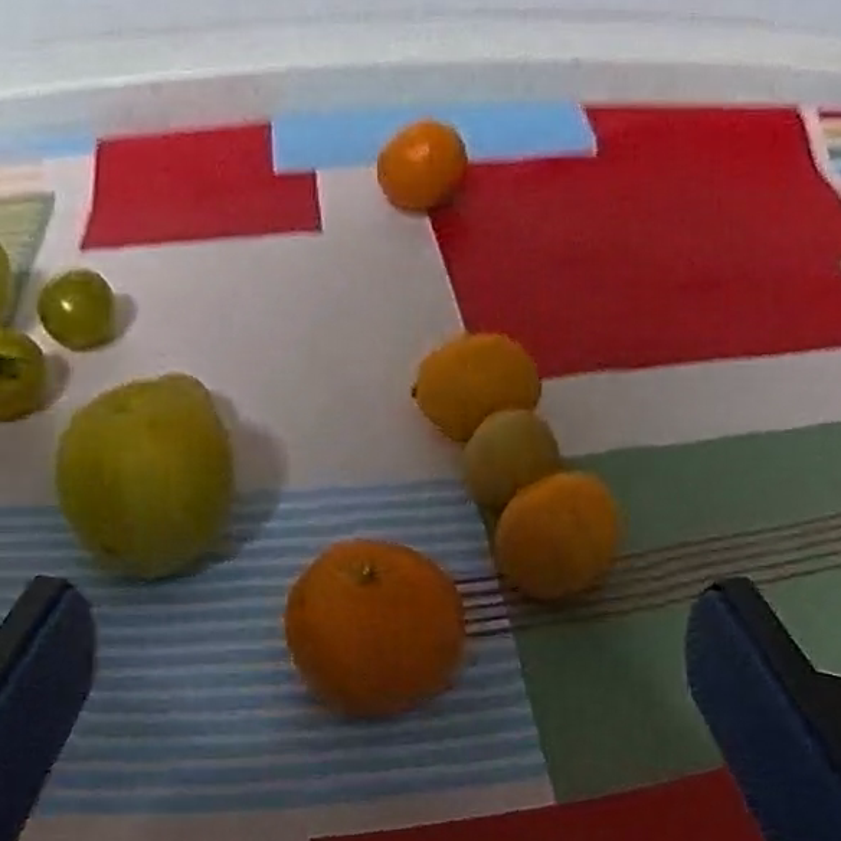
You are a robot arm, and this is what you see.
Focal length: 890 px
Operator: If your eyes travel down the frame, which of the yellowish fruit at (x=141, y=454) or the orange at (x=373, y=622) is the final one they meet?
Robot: the orange
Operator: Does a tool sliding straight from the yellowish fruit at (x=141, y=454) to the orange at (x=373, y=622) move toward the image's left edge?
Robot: no
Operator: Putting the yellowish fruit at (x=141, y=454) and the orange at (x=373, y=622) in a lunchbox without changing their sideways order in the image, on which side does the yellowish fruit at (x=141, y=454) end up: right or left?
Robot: left
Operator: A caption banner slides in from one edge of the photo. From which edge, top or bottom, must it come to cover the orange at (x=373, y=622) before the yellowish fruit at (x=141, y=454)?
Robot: bottom
